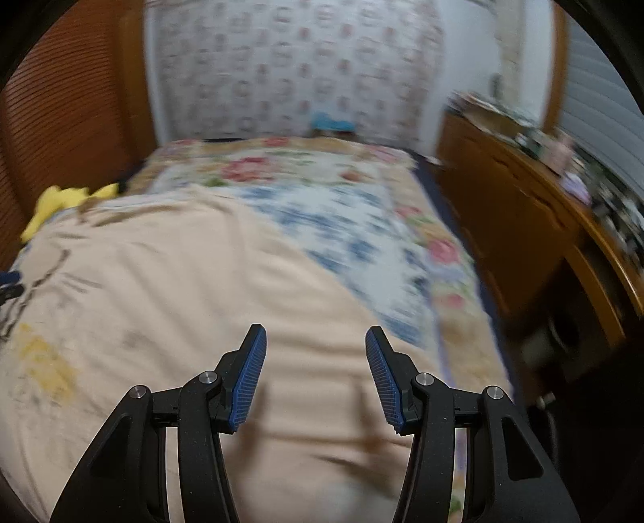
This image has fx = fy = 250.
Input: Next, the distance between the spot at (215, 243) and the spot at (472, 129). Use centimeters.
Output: about 170 cm
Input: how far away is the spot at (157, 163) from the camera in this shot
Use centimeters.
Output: about 103 cm
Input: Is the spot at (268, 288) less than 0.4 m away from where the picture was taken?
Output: yes
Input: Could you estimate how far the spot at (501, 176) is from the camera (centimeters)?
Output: about 97 cm
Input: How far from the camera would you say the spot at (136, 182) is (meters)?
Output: about 0.86 m
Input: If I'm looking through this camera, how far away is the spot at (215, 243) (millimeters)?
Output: about 233 mm
